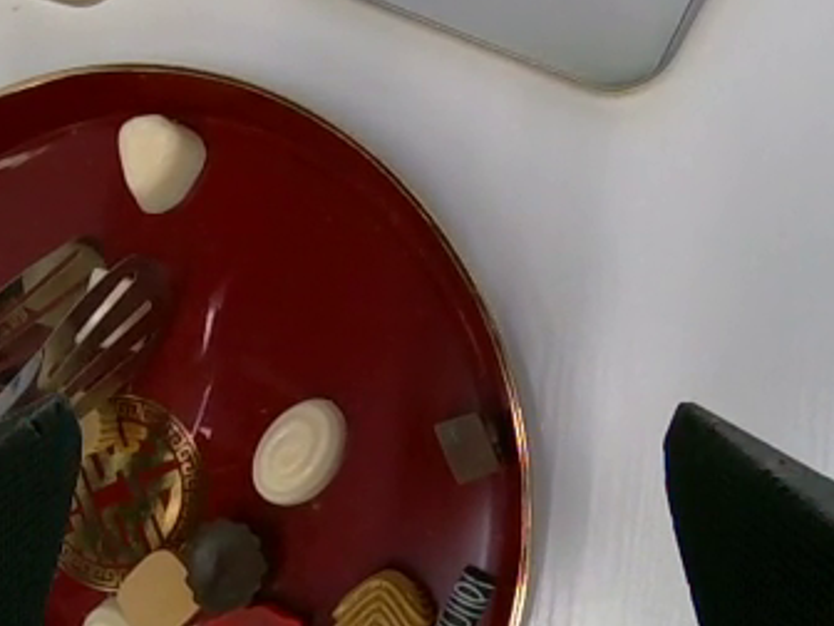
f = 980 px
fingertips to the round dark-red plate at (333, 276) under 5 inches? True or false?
False

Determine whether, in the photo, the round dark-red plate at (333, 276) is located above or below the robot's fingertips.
Above

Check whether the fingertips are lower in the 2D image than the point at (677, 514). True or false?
False

